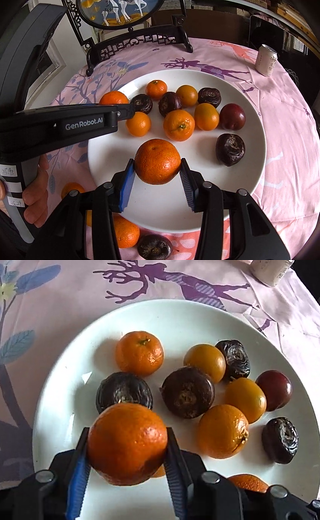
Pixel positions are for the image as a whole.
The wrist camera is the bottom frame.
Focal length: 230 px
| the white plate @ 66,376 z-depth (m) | 0.150 |
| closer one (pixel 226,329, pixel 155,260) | pixel 226,329 |
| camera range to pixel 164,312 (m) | 0.205 |
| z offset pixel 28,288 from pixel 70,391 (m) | 0.051 |
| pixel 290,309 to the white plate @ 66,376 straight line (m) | 0.370 |
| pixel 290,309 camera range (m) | 0.337 |
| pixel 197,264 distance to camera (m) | 0.322 |
